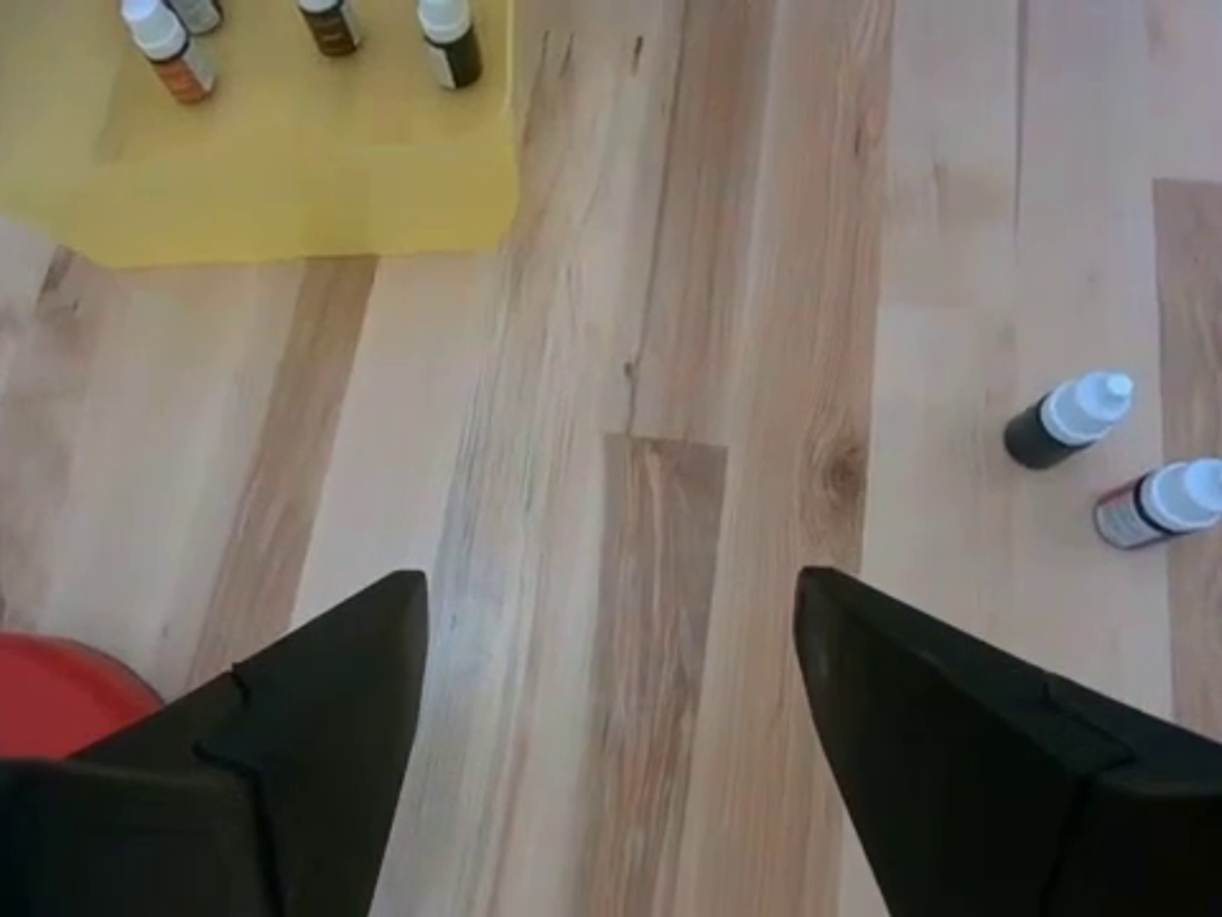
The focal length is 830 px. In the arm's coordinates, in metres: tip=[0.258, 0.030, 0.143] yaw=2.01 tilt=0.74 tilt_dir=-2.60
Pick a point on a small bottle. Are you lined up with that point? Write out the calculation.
Small bottle: at (1185, 495)
Going straight down, the gripper lands at: (629, 715)
Error right in the picture ~ 0.146 m
Error up in the picture ~ 0.047 m
Picture right, in the arm's axes = (cos(yaw), sin(yaw)) = (cos(2.01), sin(2.01)) = (-0.425, 0.905)
Picture up, in the arm's axes = (-sin(yaw), cos(yaw)) = (-0.905, -0.425)
Move = error right * picture right + error up * picture up = 0.146 * (-0.425, 0.905) + 0.047 * (-0.905, -0.425) = (-0.105, 0.112) m
New position = tip + move = (0.258, 0.030) + (-0.105, 0.112) = (0.153, 0.142) m
Distance to move = sqrt((-0.105)**2 + 0.112**2) = 0.154 m
Lined up (within 0.02 m)? 0.154 >= 0.02, so no
